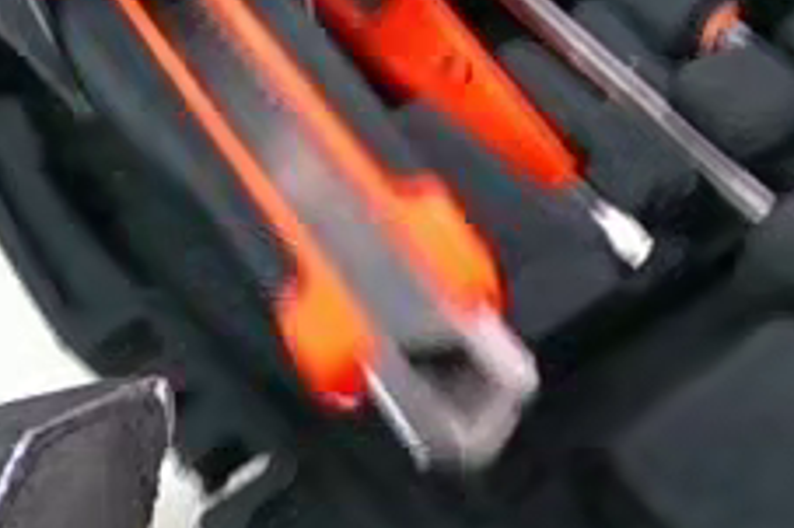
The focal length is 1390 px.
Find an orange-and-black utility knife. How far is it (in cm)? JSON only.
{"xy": [190, 43], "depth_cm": 22.0}
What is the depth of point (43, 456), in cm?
7.7
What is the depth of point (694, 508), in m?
0.185
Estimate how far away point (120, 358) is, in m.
0.208
